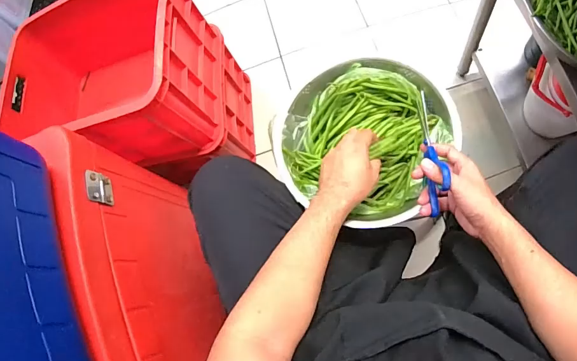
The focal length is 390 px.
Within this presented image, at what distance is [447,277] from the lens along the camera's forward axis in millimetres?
543

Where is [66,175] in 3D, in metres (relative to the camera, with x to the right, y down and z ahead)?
(-0.332, -0.006, 0.509)

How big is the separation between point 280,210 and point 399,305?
21.5 centimetres

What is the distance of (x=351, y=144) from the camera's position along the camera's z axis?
55.9 centimetres

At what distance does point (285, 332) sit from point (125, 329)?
0.259 metres

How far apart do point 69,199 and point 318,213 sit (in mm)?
365

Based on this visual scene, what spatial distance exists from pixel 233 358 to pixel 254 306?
2.68 inches

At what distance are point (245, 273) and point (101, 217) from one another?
0.252 m

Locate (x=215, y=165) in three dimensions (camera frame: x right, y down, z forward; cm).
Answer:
(-11.3, -2.2, 59.4)

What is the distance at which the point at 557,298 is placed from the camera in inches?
14.51

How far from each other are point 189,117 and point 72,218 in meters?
0.365

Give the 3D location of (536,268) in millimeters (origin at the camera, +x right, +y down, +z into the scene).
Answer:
(300, 112, 401)

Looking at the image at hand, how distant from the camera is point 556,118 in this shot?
685 mm

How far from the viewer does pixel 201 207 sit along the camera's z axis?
23.07 inches

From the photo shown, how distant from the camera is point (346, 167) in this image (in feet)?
1.824

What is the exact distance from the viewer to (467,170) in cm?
48.8

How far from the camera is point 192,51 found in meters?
0.795

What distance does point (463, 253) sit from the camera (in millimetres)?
528
